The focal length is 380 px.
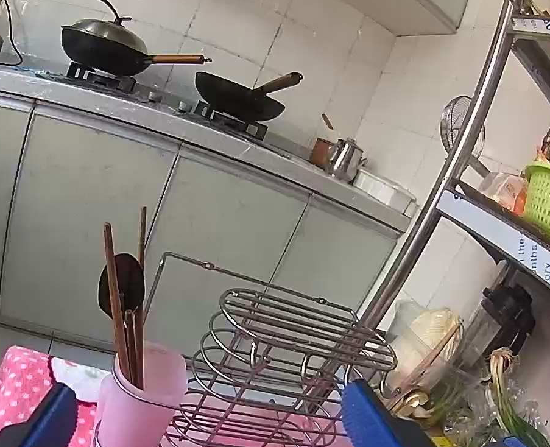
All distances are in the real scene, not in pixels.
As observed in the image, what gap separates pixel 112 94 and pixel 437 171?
3.359 ft

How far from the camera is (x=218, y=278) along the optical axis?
109.9 cm

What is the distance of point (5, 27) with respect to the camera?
3.405 feet

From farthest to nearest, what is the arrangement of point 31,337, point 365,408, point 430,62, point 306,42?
1. point 306,42
2. point 430,62
3. point 31,337
4. point 365,408

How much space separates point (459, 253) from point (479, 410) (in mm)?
545

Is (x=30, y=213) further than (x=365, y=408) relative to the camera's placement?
Yes

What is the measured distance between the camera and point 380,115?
5.126 feet

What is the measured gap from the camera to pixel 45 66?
1169 mm

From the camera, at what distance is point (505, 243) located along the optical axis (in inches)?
19.30

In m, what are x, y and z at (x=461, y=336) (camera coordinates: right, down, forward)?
(0.371, 0.200, 0.643)

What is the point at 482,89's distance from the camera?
597 mm

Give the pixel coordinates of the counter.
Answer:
(277, 146)

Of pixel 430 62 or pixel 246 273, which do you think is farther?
pixel 430 62

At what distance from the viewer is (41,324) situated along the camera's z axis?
38.03 inches

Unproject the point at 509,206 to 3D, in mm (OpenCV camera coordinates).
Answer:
(404, -46, 555)

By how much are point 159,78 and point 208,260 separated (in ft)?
2.56

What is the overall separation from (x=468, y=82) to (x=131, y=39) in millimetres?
1113

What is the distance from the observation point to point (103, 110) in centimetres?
82.2
